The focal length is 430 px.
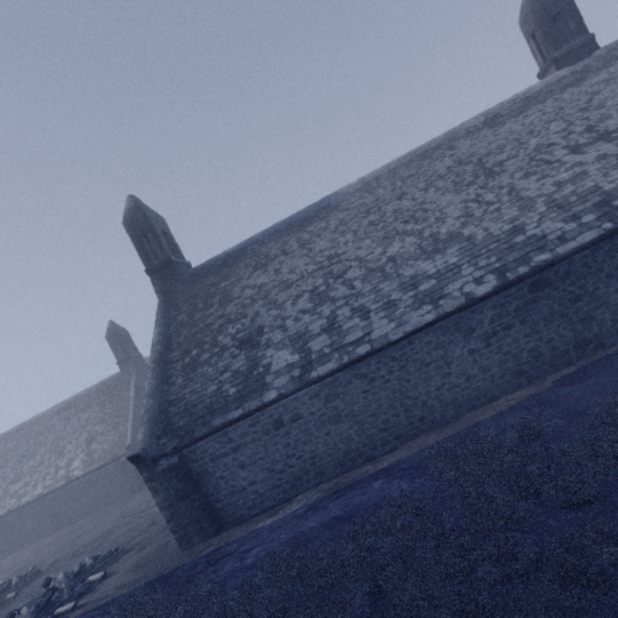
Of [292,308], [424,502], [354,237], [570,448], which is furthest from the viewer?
[354,237]

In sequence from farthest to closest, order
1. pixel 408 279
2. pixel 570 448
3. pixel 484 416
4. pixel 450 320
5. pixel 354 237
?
pixel 354 237
pixel 408 279
pixel 450 320
pixel 484 416
pixel 570 448

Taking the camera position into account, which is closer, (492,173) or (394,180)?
(492,173)

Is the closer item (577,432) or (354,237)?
(577,432)

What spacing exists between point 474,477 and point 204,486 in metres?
8.71

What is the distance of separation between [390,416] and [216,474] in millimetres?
5532

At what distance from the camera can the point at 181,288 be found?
18.7 m

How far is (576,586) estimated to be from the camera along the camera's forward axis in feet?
13.5

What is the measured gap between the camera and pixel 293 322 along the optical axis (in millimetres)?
14121

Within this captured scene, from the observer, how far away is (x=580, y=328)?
1117cm

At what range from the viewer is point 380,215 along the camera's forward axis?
16.1m

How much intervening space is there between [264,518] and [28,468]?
102 feet

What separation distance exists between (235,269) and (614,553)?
15.8 metres

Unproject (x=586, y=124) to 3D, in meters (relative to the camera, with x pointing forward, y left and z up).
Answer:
(14.53, -9.54, 6.28)

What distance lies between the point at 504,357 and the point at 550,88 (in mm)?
12385

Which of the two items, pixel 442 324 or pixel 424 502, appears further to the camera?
pixel 442 324

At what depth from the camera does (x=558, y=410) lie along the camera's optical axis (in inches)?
348

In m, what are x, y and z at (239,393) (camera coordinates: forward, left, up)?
(13.04, 2.11, -2.62)

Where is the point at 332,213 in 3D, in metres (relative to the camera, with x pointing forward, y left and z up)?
(17.78, -1.01, 3.81)

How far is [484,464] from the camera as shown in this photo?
7313 mm

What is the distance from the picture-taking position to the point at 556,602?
380 cm

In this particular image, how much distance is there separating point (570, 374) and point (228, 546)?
397 inches

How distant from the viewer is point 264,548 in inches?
381
